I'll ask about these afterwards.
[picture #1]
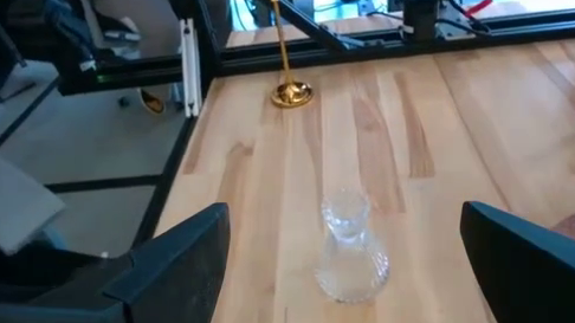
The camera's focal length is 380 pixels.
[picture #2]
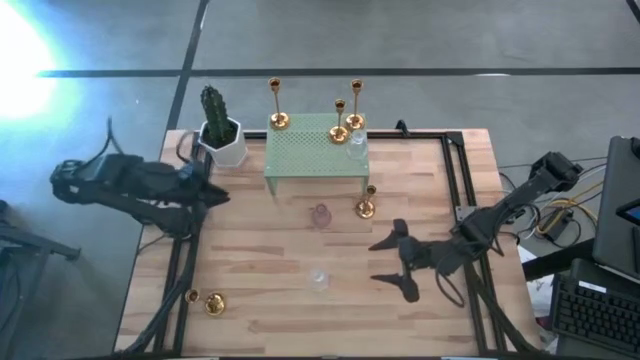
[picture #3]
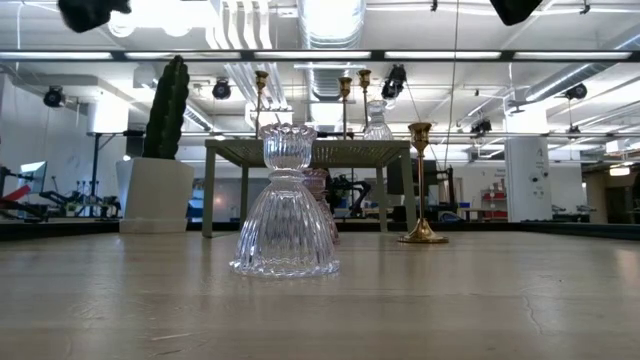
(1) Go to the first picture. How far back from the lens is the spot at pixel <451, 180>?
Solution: Roughly 414 mm.
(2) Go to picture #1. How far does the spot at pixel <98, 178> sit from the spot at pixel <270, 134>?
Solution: ~1586 mm
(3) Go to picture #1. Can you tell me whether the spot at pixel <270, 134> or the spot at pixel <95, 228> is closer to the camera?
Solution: the spot at pixel <270, 134>
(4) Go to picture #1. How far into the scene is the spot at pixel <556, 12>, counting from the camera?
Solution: The depth is 620 mm.
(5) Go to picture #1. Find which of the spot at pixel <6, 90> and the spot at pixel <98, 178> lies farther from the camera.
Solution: It's the spot at pixel <6, 90>.
